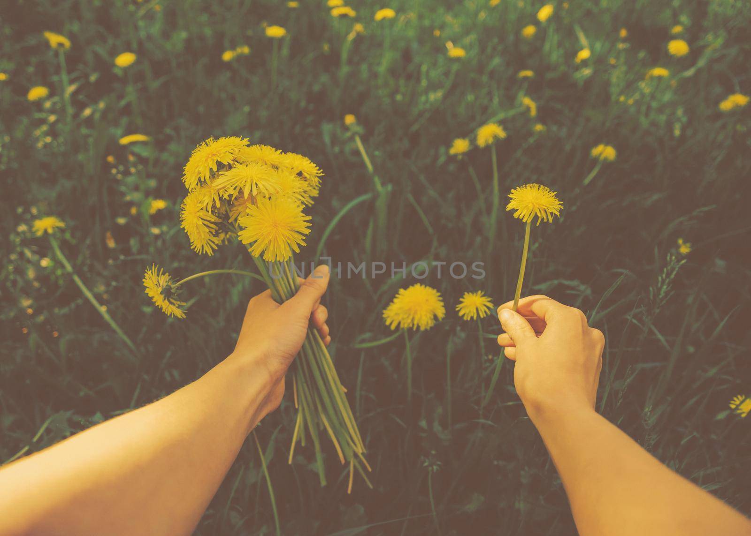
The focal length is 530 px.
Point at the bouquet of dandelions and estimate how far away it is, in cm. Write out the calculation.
Position in the image: (270, 238)
Edges: (216, 139), (351, 488)
Apparent span = √((351 − 216)² + (488 − 139)²) = 374 px
Physical span ≈ 29.6 cm
Distance = focal length × physical span ÷ apparent span = 530 × 29.6 ÷ 374 = 41.9 cm
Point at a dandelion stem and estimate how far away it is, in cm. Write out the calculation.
Position in the image: (523, 264)
Edges: (514, 311), (530, 218)
Apparent span = √((530 − 514)² + (311 − 218)²) = 94 px
Physical span ≈ 7.1 cm
Distance = focal length × physical span ÷ apparent span = 530 × 7.1 ÷ 94 = 40.0 cm
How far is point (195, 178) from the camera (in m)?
0.405
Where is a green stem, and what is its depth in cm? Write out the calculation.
Position in the image: (90, 297)
Edges: (49, 238), (137, 353)
Apparent span = √((137 − 49)² + (353 − 238)²) = 145 px
Physical span ≈ 16.3 cm
Distance = focal length × physical span ÷ apparent span = 530 × 16.3 ÷ 145 = 59.6 cm
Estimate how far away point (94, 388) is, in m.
0.565
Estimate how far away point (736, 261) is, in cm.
62.7
